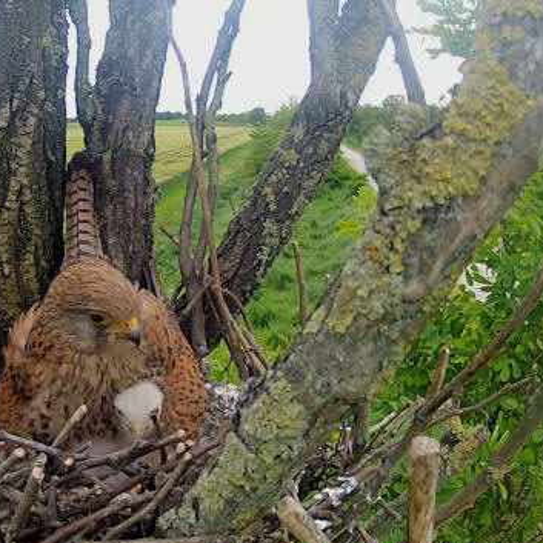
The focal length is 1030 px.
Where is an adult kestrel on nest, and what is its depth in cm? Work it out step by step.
Location: (97, 349)
Edges: (73, 159), (116, 445)
Size in the image = √((116 − 73)² + (445 − 159)²) = 289 px
True size ≈ 28.2 cm
Distance from the camera = focal length × true size / size in the image = 1030 × 28.2 / 289 = 100.5 cm
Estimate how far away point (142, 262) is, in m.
1.127
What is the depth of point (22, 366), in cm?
100.1
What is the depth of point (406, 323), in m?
0.583
